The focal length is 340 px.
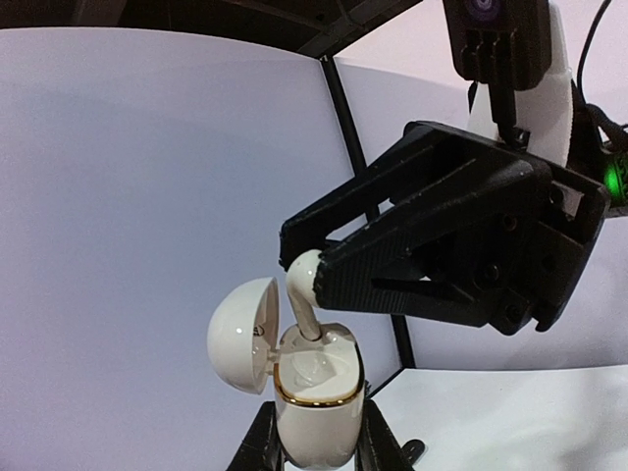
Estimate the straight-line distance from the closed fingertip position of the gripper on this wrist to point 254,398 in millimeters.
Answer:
589

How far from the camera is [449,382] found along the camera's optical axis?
2.336ft

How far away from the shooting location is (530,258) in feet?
0.368

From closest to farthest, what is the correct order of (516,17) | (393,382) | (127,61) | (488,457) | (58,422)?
(516,17) → (58,422) → (488,457) → (127,61) → (393,382)

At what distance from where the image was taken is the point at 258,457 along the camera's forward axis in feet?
0.207

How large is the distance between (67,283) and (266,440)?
51.0 cm

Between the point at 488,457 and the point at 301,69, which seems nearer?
the point at 488,457

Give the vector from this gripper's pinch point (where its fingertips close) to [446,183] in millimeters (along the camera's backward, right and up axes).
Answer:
(-12, 44, 71)

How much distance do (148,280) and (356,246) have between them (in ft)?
1.681

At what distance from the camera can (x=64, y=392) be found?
1.281 feet

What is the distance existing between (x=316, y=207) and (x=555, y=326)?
0.783 metres

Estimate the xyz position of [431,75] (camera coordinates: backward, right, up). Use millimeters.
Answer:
(-717, 303, 393)

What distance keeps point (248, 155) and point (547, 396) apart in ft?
2.587

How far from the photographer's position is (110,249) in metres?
0.482

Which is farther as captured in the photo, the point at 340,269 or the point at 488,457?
the point at 488,457

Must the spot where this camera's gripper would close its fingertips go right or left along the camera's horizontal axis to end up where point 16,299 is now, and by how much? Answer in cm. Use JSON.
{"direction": "left", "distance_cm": 44.1}

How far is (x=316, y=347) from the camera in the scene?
8.8cm

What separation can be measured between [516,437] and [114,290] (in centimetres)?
71.5

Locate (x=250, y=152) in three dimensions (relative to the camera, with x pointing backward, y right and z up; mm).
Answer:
(-694, -118, 179)

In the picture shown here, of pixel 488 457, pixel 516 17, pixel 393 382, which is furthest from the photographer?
pixel 393 382

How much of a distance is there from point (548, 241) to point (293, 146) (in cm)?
71.7

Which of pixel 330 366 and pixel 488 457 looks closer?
pixel 330 366

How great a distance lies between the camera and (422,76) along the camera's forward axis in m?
0.733

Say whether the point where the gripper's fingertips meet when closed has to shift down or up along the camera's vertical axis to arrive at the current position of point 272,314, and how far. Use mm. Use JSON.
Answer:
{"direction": "up", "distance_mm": 31}

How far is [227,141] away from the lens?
0.660m

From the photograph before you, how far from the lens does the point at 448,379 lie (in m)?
0.729

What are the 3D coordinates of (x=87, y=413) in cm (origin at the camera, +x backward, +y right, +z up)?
(-40.6, -34.8, -28.1)
